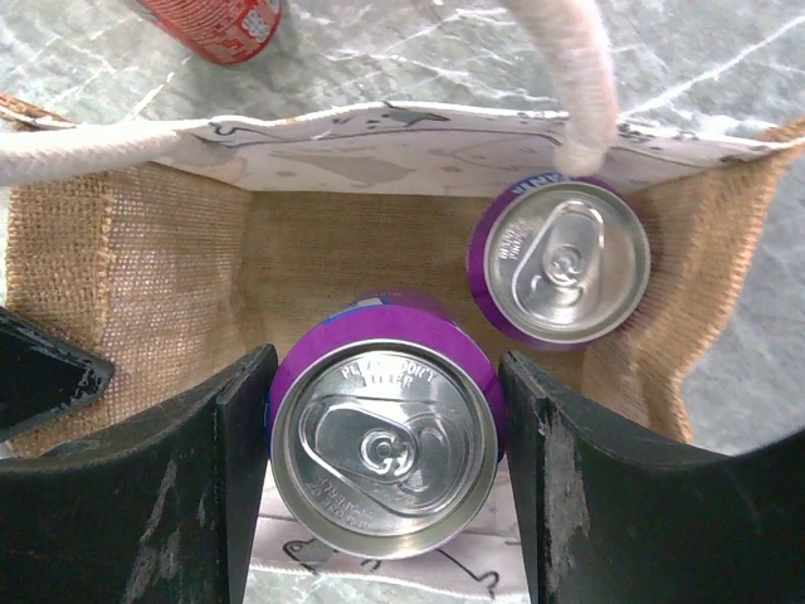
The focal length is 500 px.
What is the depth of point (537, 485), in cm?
10.6
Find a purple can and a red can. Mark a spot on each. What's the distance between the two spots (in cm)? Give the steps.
Purple can: at (386, 412), depth ≈ 11.7 cm
Red can: at (224, 32), depth ≈ 24.3 cm
Gap in the image plane ≈ 18.1 cm
Depth gap = 24.3 - 11.7 = 12.6 cm
Total distance = sqrt(gap in the image plane^2 + depth gap^2) = sqrt(18.1^2 + 12.6^2) = 22.1 cm
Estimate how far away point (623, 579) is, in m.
0.072
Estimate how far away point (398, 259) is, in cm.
28.4
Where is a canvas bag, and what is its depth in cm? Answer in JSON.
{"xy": [196, 254], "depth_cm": 21.8}
